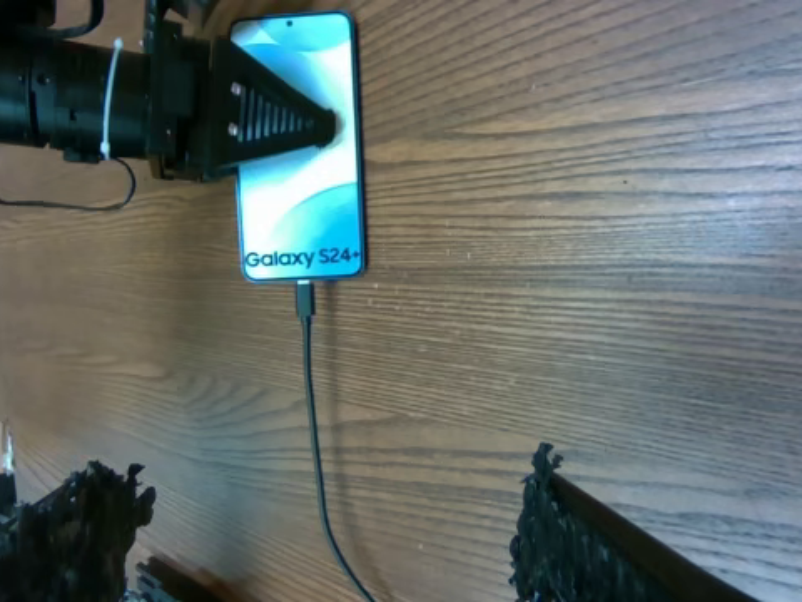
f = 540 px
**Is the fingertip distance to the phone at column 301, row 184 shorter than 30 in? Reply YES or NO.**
YES

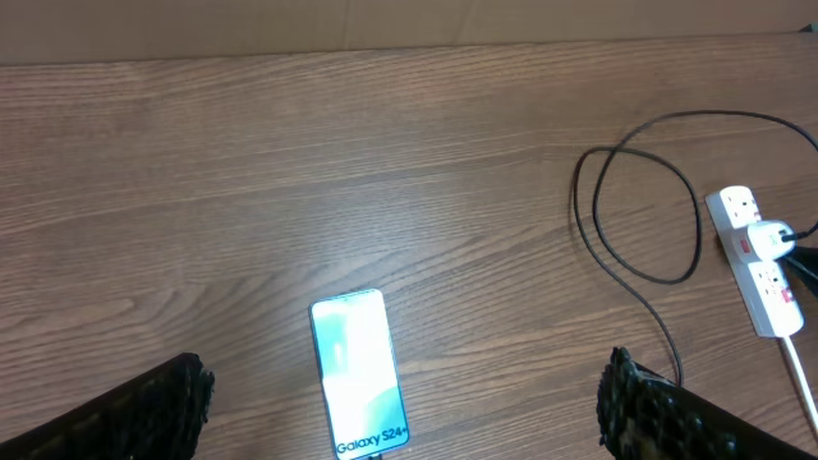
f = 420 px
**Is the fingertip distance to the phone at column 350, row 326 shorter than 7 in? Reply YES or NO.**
NO

